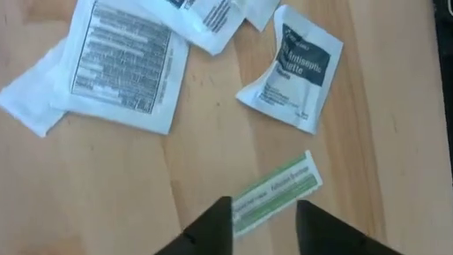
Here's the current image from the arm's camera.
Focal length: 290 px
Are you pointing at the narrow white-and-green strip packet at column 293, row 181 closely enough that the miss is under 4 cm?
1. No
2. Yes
2
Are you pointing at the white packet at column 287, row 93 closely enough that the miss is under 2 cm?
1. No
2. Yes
1
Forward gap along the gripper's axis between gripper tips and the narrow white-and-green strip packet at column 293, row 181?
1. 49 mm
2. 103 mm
1
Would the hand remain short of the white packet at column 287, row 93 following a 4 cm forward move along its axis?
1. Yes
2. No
1
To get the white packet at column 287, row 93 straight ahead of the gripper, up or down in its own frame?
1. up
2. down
1
